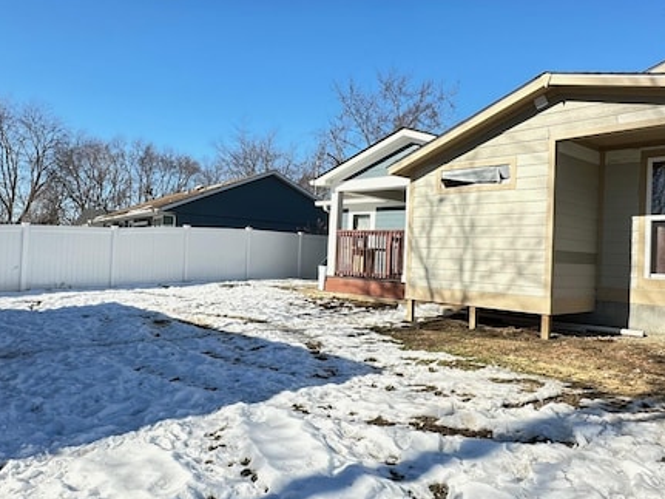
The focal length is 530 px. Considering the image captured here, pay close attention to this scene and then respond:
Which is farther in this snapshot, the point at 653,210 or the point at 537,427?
the point at 653,210

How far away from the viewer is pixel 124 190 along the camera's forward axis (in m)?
40.7

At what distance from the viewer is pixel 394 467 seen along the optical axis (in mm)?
3224

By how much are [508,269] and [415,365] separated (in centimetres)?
279

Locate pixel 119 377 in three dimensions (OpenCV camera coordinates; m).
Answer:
(-2.06, 1.24, 4.99)

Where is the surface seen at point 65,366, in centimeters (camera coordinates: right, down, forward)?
(-277, 122, 530)

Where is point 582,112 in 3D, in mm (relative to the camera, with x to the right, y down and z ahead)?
(3253, -1813, 7367)

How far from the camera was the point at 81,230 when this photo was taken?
43.7 ft

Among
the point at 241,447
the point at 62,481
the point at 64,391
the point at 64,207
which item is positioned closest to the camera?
the point at 62,481

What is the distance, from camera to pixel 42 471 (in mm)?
2993

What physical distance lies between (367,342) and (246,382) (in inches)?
102

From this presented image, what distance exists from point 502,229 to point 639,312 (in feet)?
6.93

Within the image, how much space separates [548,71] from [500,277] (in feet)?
9.46

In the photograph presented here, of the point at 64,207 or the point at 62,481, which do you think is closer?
the point at 62,481

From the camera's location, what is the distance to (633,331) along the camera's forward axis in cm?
783

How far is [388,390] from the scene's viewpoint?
15.9ft

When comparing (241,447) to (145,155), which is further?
(145,155)

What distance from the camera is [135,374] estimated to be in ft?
16.8

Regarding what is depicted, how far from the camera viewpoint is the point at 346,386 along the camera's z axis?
16.1ft

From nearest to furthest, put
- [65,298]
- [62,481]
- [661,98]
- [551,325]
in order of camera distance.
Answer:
[62,481]
[661,98]
[551,325]
[65,298]

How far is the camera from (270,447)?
341 centimetres

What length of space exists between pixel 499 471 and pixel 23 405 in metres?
3.57

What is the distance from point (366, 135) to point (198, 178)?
59.6ft
